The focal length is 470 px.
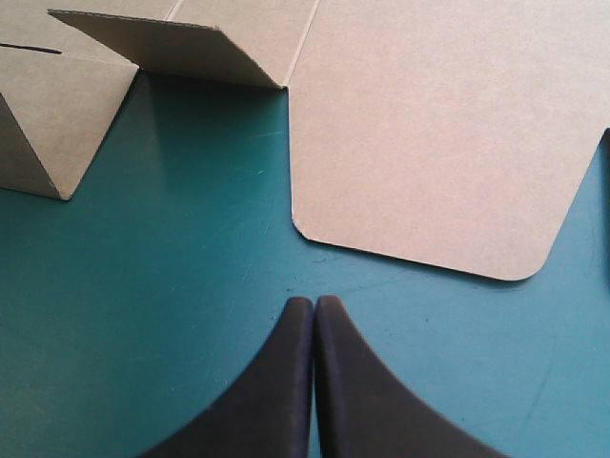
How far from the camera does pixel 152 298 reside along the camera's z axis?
0.234 metres

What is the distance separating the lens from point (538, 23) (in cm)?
30.0

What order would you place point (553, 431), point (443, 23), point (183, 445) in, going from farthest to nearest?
point (443, 23)
point (553, 431)
point (183, 445)

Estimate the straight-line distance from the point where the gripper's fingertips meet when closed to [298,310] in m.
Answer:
0.016

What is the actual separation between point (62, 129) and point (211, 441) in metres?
0.267

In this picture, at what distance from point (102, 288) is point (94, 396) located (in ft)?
0.166

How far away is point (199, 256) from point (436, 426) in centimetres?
19.0

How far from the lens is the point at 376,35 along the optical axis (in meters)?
0.307

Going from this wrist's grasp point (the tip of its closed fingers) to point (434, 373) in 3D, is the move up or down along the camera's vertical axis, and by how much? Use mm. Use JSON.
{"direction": "down", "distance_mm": 41}

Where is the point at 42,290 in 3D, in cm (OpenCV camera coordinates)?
(-13.2, 4.2, 23.9)

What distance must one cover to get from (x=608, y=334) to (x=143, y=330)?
0.213 metres

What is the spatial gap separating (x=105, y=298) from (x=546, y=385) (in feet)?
0.681

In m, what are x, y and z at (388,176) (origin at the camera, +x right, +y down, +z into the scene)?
(0.046, -0.016, 0.254)

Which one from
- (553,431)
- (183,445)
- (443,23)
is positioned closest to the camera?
(183,445)

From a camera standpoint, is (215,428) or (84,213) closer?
(215,428)

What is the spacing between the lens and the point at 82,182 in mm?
268

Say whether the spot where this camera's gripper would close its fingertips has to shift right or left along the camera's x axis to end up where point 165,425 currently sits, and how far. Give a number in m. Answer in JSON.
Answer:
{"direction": "left", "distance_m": 0.062}

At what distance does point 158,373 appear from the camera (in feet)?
0.712

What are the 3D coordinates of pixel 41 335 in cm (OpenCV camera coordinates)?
(-12.6, 6.2, 22.9)

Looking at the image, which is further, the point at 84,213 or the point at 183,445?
the point at 84,213

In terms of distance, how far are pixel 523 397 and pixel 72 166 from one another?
0.841 feet

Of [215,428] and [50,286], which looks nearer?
[215,428]

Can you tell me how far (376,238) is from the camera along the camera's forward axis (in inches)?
9.40

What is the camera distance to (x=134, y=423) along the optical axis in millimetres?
208

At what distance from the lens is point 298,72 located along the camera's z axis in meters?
0.293

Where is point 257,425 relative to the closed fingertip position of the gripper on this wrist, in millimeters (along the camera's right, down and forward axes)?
(-8, -1, -56)

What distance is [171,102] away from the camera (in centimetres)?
29.0
